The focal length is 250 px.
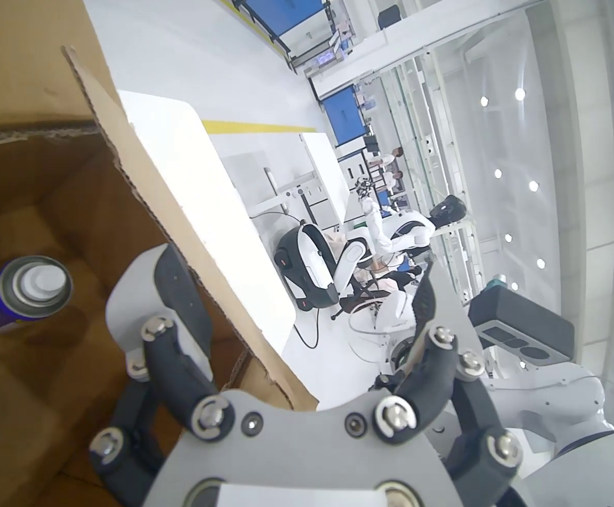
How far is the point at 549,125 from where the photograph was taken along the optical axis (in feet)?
12.749

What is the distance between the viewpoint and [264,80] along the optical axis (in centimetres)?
304.4

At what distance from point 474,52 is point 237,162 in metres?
5.635

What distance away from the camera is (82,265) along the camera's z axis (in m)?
0.261

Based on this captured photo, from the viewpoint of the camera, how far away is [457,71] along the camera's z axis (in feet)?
15.778

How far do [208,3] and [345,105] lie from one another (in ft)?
12.144

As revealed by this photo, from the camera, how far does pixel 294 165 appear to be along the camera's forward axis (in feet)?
10.397

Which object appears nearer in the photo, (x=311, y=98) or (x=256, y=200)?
(x=256, y=200)

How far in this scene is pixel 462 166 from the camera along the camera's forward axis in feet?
17.988

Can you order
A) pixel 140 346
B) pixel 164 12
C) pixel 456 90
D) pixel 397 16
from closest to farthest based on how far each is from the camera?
pixel 140 346, pixel 164 12, pixel 397 16, pixel 456 90

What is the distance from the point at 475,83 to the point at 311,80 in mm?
3417

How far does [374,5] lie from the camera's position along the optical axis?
4348 millimetres

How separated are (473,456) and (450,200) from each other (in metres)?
1.980

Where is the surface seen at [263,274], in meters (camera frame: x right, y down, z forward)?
(-0.108, 0.052, 0.621)

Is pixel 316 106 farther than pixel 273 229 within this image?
Yes

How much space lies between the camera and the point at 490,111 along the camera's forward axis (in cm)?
491.6

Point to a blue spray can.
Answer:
[22, 298]

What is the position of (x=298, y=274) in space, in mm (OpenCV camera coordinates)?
(-65, 157, 1897)
